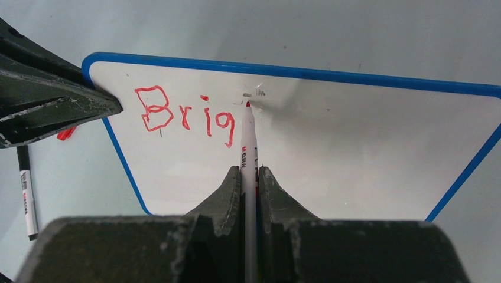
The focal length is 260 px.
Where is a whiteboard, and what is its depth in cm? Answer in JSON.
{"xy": [374, 141], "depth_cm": 17.9}
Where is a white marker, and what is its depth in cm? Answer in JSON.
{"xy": [249, 172], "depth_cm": 12.7}
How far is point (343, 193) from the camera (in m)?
0.220
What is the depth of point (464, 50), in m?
0.320
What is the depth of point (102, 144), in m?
0.359
